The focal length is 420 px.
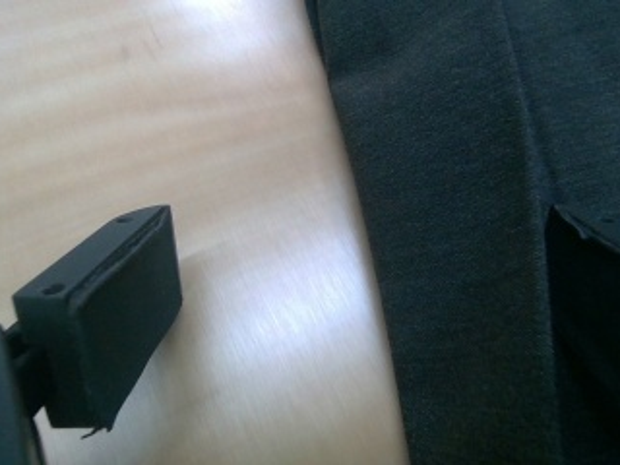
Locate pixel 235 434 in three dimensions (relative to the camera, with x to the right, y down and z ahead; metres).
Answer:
(-0.016, 0.044, 0.091)

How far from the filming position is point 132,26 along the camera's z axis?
14.4 cm

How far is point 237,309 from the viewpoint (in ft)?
0.34

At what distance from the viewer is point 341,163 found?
0.11 metres

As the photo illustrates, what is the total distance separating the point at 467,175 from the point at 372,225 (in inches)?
0.98

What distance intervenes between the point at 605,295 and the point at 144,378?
95mm

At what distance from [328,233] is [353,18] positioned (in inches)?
2.47

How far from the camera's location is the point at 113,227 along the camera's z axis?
0.08 metres

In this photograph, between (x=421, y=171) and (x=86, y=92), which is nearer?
(x=421, y=171)

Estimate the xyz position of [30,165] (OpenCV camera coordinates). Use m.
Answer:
(-0.078, -0.019, 0.120)

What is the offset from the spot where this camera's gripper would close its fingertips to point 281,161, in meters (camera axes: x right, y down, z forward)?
(-0.024, -0.027, 0.009)

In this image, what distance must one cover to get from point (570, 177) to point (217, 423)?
0.10 m

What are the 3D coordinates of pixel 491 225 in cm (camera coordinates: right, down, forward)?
(3.9, -0.1, 8.9)

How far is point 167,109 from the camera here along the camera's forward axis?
5.06 inches

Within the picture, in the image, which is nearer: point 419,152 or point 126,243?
point 126,243

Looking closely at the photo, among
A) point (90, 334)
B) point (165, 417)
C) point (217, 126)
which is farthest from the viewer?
point (217, 126)

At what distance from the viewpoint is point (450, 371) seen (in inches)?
3.17

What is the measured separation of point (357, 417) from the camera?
0.09 meters

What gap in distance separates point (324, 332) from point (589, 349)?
0.06 m

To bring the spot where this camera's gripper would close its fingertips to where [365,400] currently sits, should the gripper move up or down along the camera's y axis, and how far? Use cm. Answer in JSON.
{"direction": "down", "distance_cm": 3.1}

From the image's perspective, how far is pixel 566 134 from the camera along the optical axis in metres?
0.11

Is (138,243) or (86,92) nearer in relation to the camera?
(138,243)

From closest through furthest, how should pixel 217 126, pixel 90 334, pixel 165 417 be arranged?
pixel 90 334
pixel 165 417
pixel 217 126

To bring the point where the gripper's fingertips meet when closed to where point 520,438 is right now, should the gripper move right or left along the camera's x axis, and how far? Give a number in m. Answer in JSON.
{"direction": "right", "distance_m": 0.022}

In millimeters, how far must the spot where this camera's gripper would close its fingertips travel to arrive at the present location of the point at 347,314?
18

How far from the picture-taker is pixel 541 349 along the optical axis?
0.253ft

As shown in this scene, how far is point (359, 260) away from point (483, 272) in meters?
0.03
